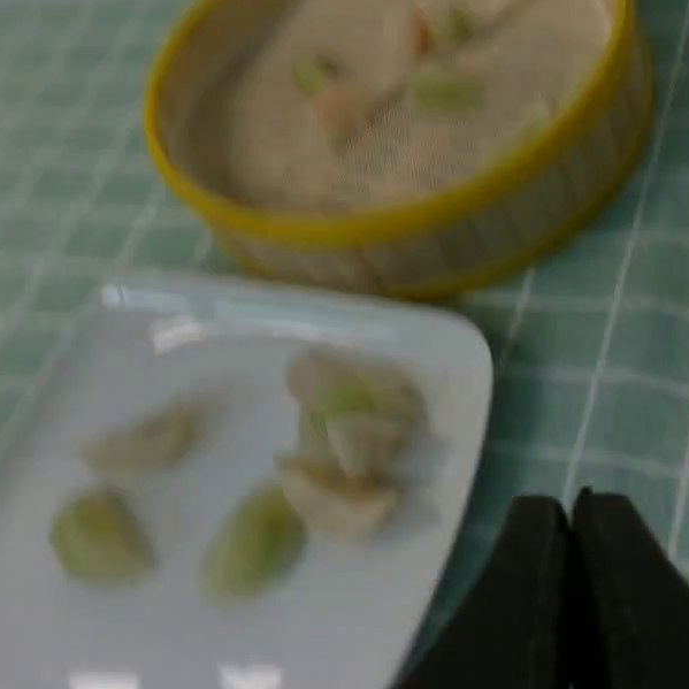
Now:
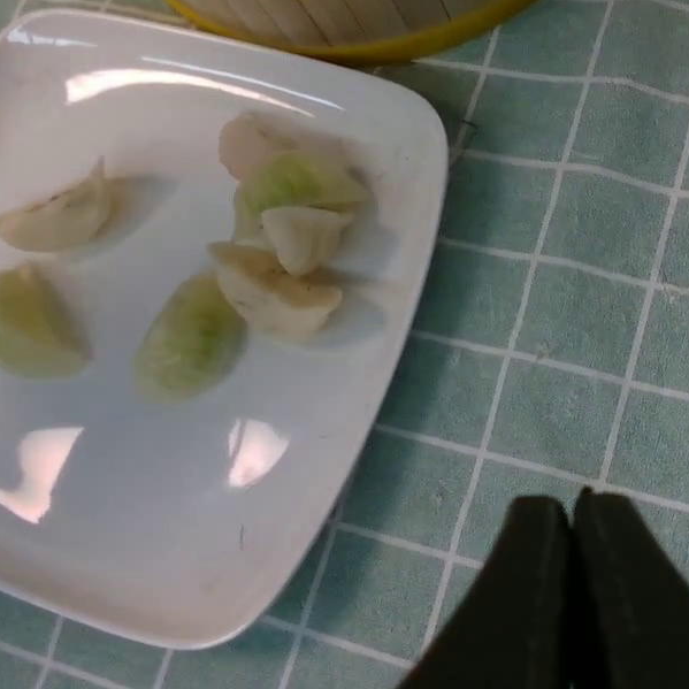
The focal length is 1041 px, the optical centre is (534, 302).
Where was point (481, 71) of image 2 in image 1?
[520, 299]
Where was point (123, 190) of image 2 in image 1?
[197, 417]
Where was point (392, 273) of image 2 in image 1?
[444, 475]
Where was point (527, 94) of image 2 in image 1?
[563, 317]
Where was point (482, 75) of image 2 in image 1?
[521, 302]
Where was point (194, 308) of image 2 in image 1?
[258, 515]
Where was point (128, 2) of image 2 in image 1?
[207, 265]
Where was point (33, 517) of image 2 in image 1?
out of view
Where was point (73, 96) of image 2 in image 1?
[157, 342]
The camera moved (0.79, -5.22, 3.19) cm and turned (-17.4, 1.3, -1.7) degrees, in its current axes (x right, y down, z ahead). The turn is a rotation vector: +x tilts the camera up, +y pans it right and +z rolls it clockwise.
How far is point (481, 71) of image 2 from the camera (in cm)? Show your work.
Same point in image 1: (520, 299)
Lens distortion: small
Without the rotation = (520, 299) rotated by (17.4, -1.3, 1.7) degrees = (500, -28)
Shift in y = -28 - 71 = -99 px
Pixels from centre = -28 - 302 = -330 px
Depth = (focal length × move down - pixels from centre × move ahead) / shift = (1041 × (-5.22) - (-330) × 3.19) / (-99) = (-5434.02 - (-1052.7)) / (-99) = -4381.32 / (-99) = 44.3 cm
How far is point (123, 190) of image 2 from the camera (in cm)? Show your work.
Same point in image 1: (197, 417)
Lens distortion: small
Without the rotation = (197, 417) rotated by (17.4, -1.3, 1.7) degrees = (167, 87)
Shift in y = 87 - 190 = -103 px
Pixels from centre = 87 - 302 = -215 px
Depth = (focal length × move down - pixels from centre × move ahead) / shift = (1041 × (-5.22) - (-215) × 3.19) / (-103) = (-5434.02 - (-685.85)) / (-103) = -4748.17 / (-103) = 46.1 cm
